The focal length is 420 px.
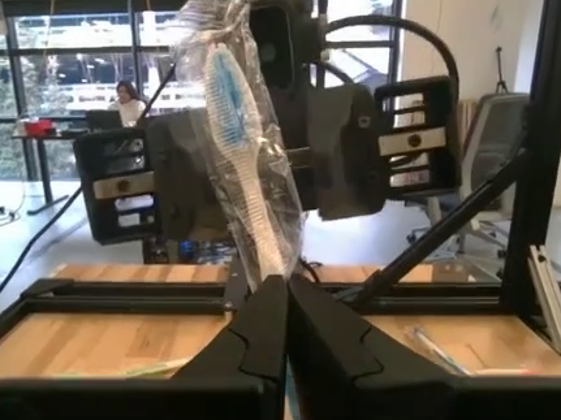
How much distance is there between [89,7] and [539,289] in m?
4.520

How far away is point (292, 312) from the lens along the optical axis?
3.44 inches

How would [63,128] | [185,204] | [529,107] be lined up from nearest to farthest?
[185,204]
[529,107]
[63,128]

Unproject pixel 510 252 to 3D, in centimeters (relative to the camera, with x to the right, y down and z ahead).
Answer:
(32.1, 6.0, 61.0)

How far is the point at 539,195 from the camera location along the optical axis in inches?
22.77

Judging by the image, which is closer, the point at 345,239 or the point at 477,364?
the point at 477,364

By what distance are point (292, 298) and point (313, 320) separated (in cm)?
1.2

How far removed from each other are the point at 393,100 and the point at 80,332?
1.749ft

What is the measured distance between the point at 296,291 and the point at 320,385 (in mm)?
22

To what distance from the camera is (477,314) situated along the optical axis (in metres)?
0.625

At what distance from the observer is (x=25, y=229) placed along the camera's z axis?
3.566 m

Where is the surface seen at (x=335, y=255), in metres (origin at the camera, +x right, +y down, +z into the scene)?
(0.374, 0.318, 2.970)

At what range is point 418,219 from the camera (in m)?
3.774

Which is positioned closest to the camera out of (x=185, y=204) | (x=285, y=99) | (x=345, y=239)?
(x=185, y=204)

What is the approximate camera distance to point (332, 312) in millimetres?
81

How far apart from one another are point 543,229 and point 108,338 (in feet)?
1.987

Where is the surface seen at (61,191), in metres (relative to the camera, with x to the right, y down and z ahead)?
(-2.261, -0.190, 4.193)

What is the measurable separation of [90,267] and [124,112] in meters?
3.314

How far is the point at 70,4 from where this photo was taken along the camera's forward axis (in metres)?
3.936

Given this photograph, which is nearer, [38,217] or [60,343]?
[60,343]

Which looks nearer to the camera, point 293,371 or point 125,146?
point 293,371

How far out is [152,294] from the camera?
649mm

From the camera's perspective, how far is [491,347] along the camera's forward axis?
0.545 meters
